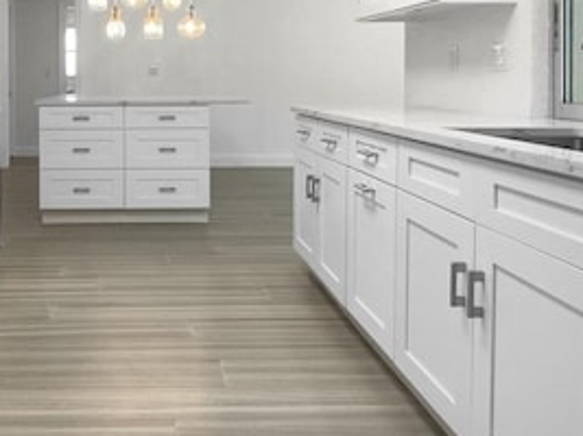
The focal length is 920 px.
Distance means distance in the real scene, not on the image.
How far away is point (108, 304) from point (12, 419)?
1.42 m

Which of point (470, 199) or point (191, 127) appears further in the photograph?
point (191, 127)

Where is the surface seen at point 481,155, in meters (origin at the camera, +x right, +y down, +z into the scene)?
(0.42, -0.14, 2.15)

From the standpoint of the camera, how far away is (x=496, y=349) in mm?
2105

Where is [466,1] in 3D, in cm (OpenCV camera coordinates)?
(65, -83, 360)

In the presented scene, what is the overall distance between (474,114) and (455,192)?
167cm

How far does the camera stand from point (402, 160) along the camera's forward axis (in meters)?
2.84

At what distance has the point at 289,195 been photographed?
795 centimetres

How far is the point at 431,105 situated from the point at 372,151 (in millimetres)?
1539

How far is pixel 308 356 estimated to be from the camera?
3333 millimetres

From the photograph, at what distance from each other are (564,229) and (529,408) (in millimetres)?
394

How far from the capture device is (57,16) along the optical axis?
37.8 feet

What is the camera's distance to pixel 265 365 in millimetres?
3212

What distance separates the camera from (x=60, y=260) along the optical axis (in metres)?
4.93

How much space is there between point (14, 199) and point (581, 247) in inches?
251

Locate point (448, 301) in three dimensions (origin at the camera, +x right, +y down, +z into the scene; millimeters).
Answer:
(385, 207, 2417)

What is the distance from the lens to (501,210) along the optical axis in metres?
2.06

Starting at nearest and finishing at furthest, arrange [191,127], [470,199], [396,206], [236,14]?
1. [470,199]
2. [396,206]
3. [191,127]
4. [236,14]

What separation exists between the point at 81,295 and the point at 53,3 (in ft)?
26.8

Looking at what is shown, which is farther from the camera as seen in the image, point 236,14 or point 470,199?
point 236,14

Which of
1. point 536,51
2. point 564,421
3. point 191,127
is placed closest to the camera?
point 564,421

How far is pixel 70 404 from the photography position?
2.74 meters
